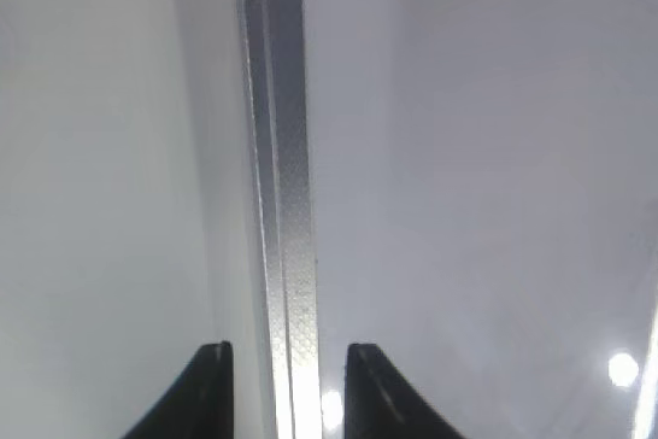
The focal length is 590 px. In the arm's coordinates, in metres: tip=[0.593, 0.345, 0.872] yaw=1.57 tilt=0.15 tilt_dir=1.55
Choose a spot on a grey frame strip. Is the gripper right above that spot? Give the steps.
Grey frame strip: at (272, 6)
Spot straight below the gripper: (257, 258)
Error right in the picture ≈ 0.005 m
Error up in the picture ≈ 0.072 m
Picture right, in the arm's axes = (cos(yaw), sin(yaw)) = (cos(1.57), sin(1.57)) = (0.001, 1.000)
Picture up, in the arm's axes = (-sin(yaw), cos(yaw)) = (-1.000, 0.001)
Move = error right × picture right + error up × picture up = 0.005 × (0.001, 1.000) + 0.072 × (-1.000, 0.001) = (-0.072, 0.005) m
Target = tip + move = (0.593, 0.345) + (-0.072, 0.005) = (0.521, 0.350) m
Length of the move = √((-0.072)² + 0.005²) = 0.072 m
Lined up (within 0.02 m)? 0.072 ≥ 0.02, so no
